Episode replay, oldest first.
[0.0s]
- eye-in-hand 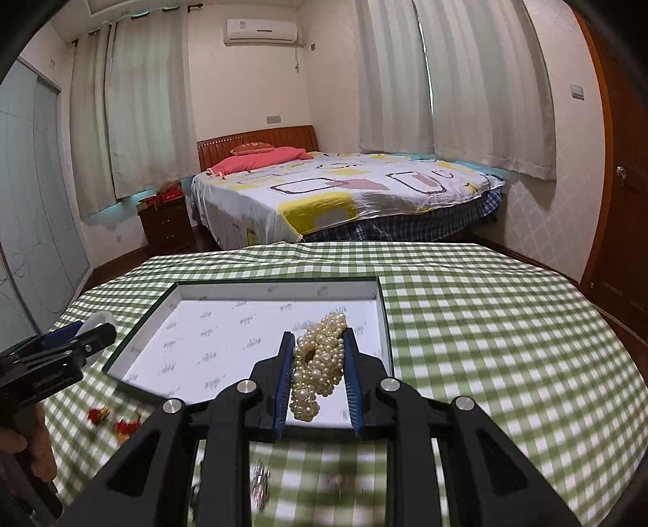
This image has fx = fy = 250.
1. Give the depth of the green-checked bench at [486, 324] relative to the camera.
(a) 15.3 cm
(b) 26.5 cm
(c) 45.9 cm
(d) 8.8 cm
(b)
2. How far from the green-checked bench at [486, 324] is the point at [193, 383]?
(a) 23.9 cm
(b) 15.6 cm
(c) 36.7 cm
(c)
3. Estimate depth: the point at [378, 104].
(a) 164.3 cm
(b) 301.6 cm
(a)
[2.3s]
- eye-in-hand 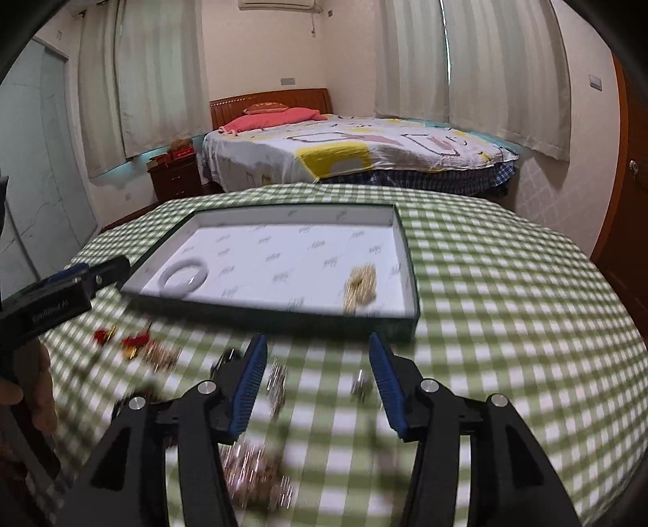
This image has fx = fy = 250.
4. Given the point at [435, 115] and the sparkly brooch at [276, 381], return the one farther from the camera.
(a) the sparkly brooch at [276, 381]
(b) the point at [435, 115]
(b)
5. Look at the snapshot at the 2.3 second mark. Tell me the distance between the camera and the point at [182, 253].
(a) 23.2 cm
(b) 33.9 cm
(b)
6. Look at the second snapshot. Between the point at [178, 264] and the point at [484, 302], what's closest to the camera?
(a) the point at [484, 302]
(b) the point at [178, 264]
(a)
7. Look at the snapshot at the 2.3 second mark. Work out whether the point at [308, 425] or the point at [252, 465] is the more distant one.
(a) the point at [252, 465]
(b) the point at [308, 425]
(b)
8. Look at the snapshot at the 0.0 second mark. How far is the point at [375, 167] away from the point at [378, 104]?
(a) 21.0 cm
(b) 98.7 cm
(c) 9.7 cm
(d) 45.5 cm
(b)
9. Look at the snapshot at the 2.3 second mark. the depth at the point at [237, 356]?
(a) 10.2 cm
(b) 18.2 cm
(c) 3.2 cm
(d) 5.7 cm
(b)
